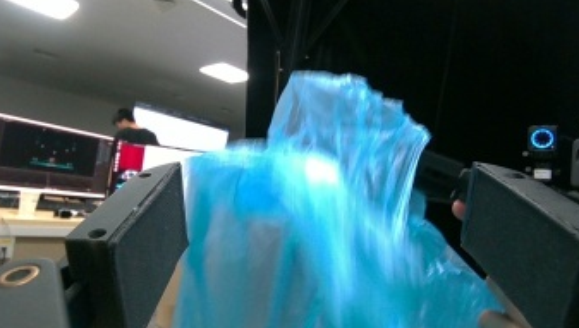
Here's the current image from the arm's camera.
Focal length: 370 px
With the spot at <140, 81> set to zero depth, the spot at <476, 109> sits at -13.5 ft.
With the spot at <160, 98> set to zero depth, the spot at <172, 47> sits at -3.5 ft.
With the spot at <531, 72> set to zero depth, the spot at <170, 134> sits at 13.1 ft.
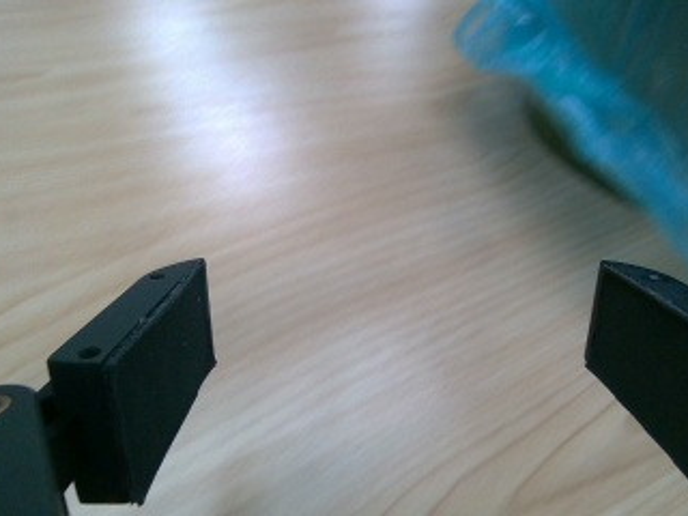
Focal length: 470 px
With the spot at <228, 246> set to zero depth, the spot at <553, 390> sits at -0.1 ft.
